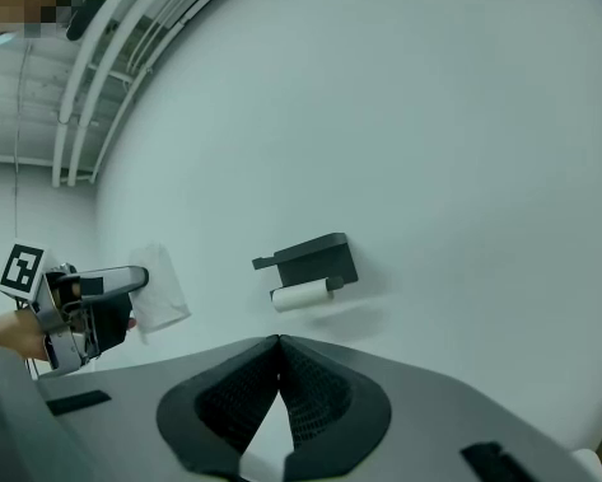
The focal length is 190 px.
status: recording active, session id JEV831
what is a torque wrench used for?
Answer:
it's used to tighten bolts or nuts to a specific torque.
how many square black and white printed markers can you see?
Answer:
just one
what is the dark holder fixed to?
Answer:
the wall
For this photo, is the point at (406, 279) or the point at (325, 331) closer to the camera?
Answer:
the point at (406, 279)
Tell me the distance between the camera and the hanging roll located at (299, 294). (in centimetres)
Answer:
approximately 31.3 centimetres
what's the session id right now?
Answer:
the session id is JEV831.
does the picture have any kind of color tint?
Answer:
yeah, the whole image has a cool greenish-blue tint.
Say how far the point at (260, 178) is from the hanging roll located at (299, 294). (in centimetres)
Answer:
approximately 30.2 centimetres
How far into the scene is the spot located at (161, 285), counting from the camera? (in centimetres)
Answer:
approximately 18.8 centimetres
